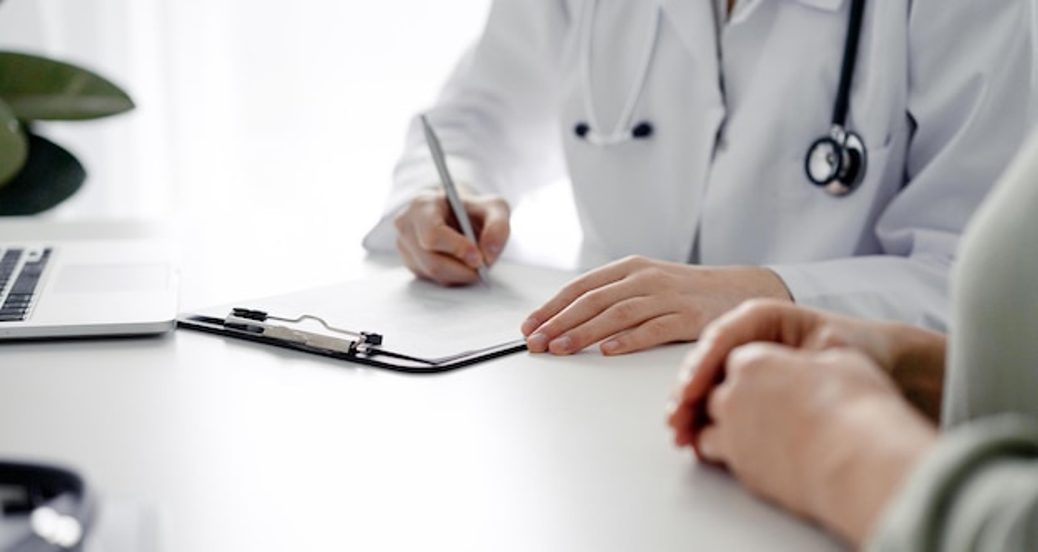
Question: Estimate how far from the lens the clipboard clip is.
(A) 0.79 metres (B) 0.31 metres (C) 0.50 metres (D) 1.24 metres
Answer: D

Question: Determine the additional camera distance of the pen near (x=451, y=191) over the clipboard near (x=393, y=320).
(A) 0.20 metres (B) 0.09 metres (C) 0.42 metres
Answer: A

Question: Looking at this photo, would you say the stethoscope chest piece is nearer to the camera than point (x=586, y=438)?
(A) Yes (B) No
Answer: B

